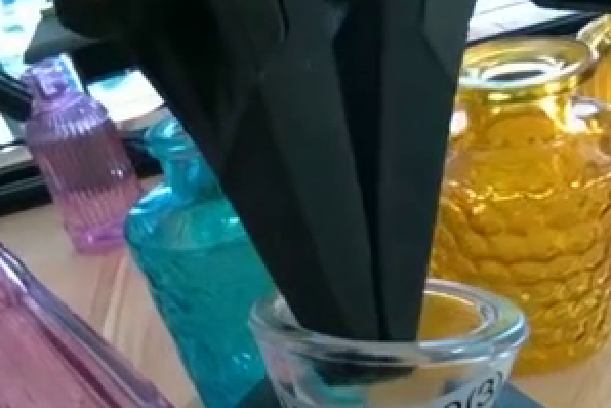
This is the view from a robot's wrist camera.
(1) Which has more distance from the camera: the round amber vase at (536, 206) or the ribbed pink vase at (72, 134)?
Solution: That's the ribbed pink vase.
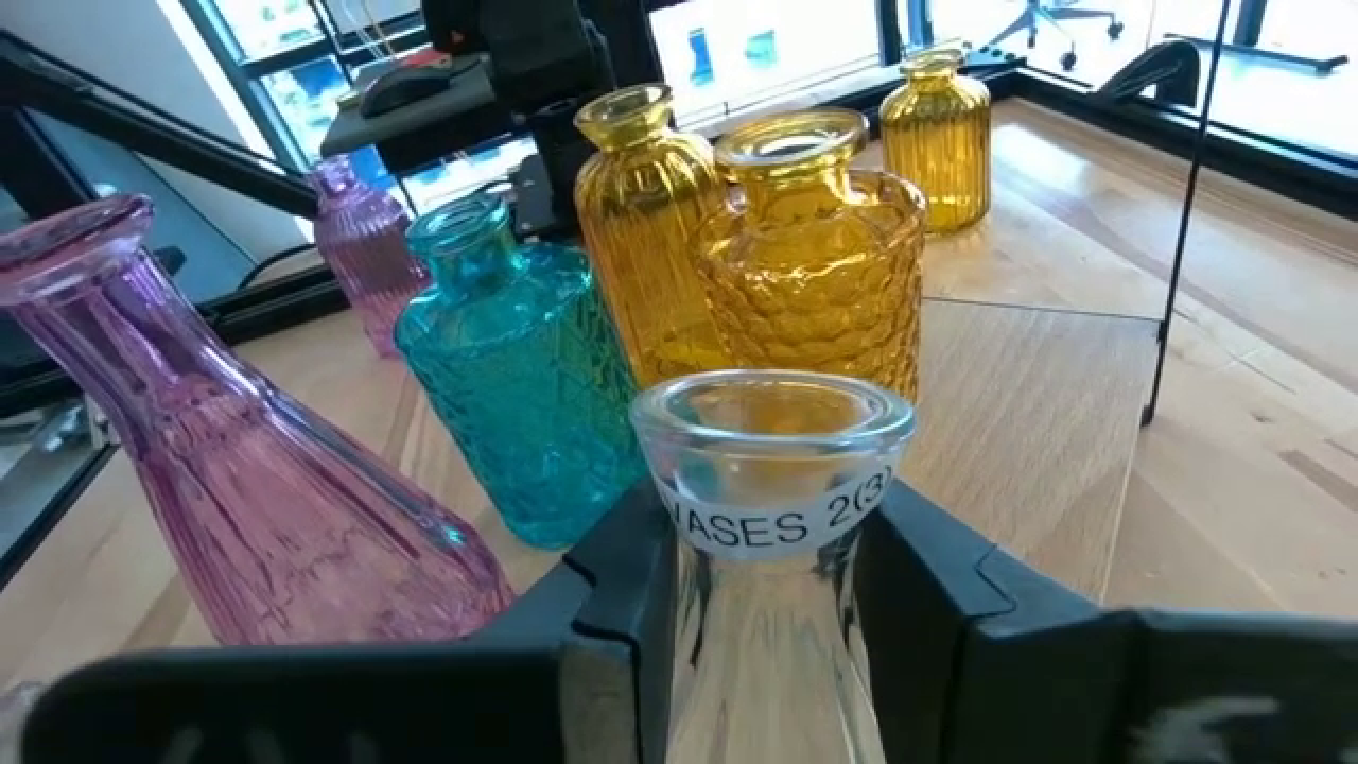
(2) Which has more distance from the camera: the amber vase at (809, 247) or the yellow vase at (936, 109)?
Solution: That's the yellow vase.
